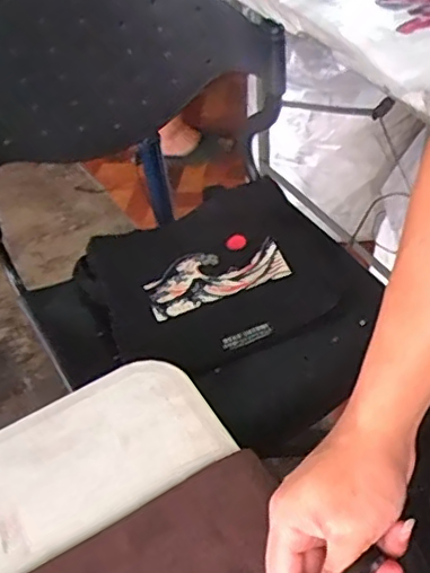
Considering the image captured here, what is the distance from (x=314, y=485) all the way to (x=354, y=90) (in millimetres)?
1222

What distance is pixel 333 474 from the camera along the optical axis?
36.8 cm

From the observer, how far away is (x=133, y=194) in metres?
1.831

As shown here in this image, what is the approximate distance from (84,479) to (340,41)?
0.750 m

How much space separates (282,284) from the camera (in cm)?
90.6

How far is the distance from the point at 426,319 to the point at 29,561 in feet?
1.051

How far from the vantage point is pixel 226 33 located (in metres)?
0.927

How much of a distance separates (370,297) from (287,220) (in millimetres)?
194

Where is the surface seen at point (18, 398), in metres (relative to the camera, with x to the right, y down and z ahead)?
(-0.450, 0.260, 1.504)

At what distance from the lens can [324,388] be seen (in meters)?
0.840

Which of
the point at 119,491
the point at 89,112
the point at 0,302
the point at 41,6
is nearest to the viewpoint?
the point at 119,491

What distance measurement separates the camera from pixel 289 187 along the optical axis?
1458mm

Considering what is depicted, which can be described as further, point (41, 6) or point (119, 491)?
point (41, 6)

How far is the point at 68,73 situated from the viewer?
0.868 m

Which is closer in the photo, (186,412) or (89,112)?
(186,412)

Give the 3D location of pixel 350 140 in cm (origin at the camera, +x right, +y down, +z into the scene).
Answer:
(31.6, -33.9, 147.7)

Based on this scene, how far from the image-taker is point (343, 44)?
37.38 inches

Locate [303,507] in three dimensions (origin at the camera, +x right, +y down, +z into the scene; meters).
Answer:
(0.053, 0.131, 0.375)

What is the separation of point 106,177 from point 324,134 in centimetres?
73.0

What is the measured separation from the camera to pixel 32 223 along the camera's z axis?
188.3cm

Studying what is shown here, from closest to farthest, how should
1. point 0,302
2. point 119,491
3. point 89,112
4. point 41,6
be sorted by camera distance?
1. point 119,491
2. point 41,6
3. point 89,112
4. point 0,302

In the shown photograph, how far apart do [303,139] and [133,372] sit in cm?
106.9

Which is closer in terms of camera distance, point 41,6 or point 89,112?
point 41,6
